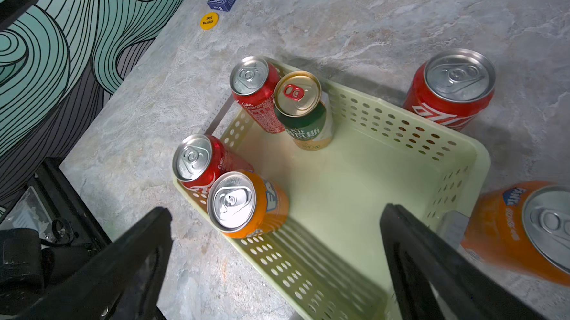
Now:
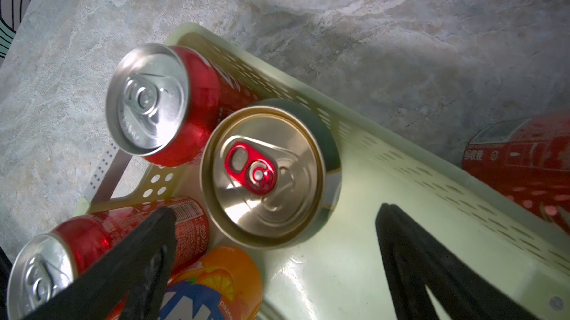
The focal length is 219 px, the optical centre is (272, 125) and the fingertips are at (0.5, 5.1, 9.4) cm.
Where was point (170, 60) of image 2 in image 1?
[261, 63]
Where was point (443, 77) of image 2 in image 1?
[386, 84]
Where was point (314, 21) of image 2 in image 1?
[317, 62]
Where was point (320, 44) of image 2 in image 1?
[321, 73]
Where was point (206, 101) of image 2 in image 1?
[272, 79]
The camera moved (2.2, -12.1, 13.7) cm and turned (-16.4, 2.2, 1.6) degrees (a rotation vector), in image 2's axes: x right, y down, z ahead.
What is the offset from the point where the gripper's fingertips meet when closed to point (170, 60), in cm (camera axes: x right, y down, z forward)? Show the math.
In image 1: (261, 63)
Lens distortion: small
With the camera's turn undone = (261, 63) rotated by (16.4, -2.2, -1.6) degrees = (247, -13)
Shift in x = 247 - 170 = 77 px
Pixels from centre = 247 - 272 = -25 px
Depth = (focal length * move right - pixels from centre * move ahead) / shift = (219 * 2.2 - (-25) * 13.7) / 77 = (481.8 - (-342.5)) / 77 = 824.3 / 77 = 10.7 cm
Right of the camera: about -5.0 cm
Down from the camera: about -3.0 cm
From the fingertips = (right, down, depth) - fingertips = (-5.0, -3.0, 10.7) - (0.5, 5.1, 9.4) = (-5.5, -8.1, 1.3) cm
Would closing now pinch that exact spot? no
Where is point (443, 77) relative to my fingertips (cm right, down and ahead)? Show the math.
In image 1: (386, 84)
Lens distortion: small
With the camera's turn undone = (386, 84) rotated by (16.4, -2.2, -1.6) degrees = (384, 12)
Shift in y = 12 - 77 = -65 px
Pixels from centre = 12 - 125 = -113 px
Depth = (focal length * move down - pixels from centre * move ahead) / shift = (219 * (-12.1) - (-113) * 13.7) / (-65) = (-2649.9 - (-1548.1)) / (-65) = -1101.8 / (-65) = 17.0 cm
Right of the camera: about 13.4 cm
Down from the camera: about -3.5 cm
From the fingertips = (right, down, depth) - fingertips = (13.4, -3.5, 17.0) - (0.5, 5.1, 9.4) = (12.9, -8.6, 7.6) cm
Would closing now pinch that exact spot? no
